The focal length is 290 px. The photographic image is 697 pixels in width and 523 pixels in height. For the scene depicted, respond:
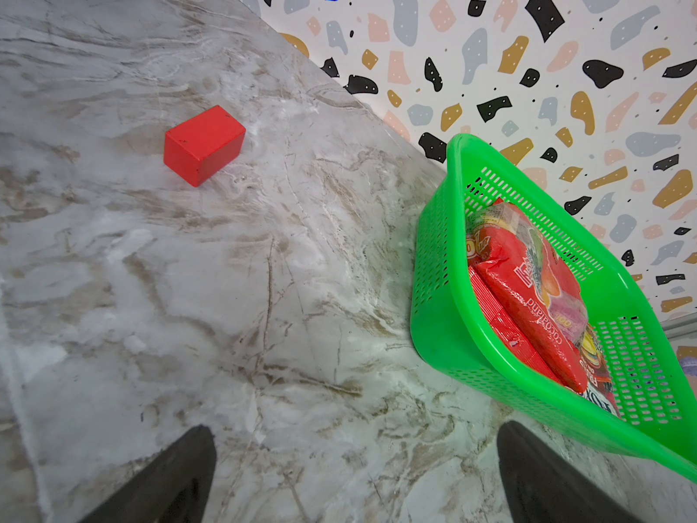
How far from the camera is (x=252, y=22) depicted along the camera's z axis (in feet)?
1.235

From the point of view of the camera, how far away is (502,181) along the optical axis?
34.3 cm

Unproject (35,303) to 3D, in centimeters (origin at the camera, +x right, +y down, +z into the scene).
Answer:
(-15.9, 2.0, 15.2)

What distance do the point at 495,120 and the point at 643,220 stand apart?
32.4cm

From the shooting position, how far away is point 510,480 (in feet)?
0.274

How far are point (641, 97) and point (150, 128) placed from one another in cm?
56.7

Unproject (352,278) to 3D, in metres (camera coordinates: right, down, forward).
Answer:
(0.004, 0.015, 0.268)

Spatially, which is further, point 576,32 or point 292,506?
point 576,32

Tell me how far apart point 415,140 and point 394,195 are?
17.0 centimetres

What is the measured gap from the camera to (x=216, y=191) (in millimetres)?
237

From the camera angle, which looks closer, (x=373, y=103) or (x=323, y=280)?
(x=323, y=280)

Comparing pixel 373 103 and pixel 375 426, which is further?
pixel 373 103

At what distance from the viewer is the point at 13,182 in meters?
0.172

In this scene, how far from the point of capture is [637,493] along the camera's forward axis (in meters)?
0.345

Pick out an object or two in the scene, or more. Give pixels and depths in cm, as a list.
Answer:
- small red block [203, 145]: 21.7 cm

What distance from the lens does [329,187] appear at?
12.17 inches

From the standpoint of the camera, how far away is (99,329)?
6.31 inches

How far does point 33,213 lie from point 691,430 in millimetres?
580
